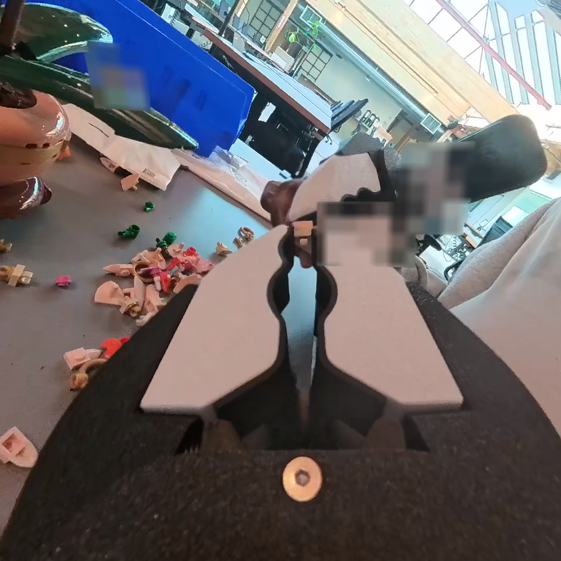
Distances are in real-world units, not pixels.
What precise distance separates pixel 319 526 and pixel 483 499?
2.4cm

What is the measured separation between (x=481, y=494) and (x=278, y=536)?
0.030 m

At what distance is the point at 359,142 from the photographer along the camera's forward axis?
0.641 feet

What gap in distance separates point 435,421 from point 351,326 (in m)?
0.027

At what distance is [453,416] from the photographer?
62 millimetres

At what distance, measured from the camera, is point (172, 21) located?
335.7cm

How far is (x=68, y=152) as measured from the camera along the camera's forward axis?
10.53 inches

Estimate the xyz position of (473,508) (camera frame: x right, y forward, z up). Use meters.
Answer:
(0.028, 0.048, -0.032)

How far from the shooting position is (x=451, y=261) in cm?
392.1

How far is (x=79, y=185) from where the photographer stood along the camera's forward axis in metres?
0.261

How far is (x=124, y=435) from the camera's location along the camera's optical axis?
6.5 centimetres

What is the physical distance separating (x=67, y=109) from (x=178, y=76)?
14.9cm

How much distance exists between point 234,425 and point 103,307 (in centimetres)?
15.7

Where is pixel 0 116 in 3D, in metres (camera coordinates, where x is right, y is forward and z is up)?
(-0.120, 0.145, 0.072)

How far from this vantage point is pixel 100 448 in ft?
0.207

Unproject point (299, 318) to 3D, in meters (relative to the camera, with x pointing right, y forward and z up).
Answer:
(0.020, 0.313, -0.033)

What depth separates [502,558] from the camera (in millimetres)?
43
